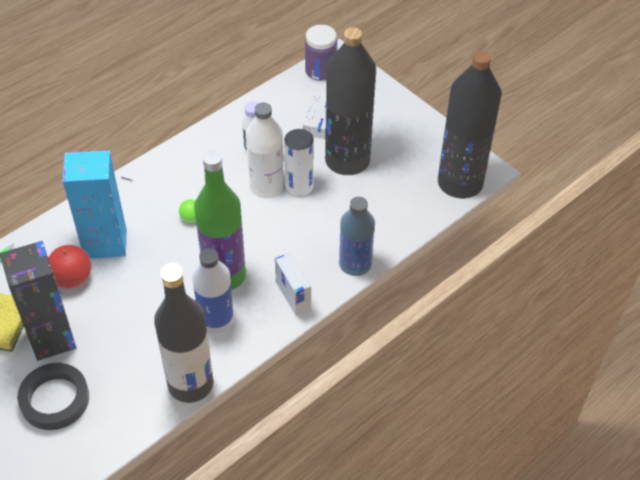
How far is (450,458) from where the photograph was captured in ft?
5.81

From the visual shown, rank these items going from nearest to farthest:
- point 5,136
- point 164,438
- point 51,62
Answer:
point 164,438 < point 5,136 < point 51,62

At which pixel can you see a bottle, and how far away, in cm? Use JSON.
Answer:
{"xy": [213, 291], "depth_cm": 165.9}

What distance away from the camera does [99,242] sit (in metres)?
1.81

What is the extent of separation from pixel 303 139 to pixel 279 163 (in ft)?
0.23

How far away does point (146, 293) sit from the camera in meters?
1.80

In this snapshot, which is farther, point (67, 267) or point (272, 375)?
point (272, 375)

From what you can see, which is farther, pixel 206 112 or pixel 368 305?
pixel 206 112

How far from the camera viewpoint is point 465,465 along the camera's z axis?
6.144 ft

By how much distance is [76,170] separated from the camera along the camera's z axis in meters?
1.70

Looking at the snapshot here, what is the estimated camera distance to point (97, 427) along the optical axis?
164.1 cm

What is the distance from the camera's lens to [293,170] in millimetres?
1883

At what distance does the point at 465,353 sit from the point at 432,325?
18.2 centimetres

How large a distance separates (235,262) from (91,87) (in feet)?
4.72

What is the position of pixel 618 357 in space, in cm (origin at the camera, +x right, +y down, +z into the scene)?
(70.5, 27.8, 245.9)

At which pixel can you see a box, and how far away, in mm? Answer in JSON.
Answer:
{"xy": [38, 300], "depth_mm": 1600}

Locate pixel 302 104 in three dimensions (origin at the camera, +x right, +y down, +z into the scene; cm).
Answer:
(-3.5, -27.3, 209.4)

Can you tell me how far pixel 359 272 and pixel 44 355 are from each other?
0.55 metres

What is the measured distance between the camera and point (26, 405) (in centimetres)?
163.7
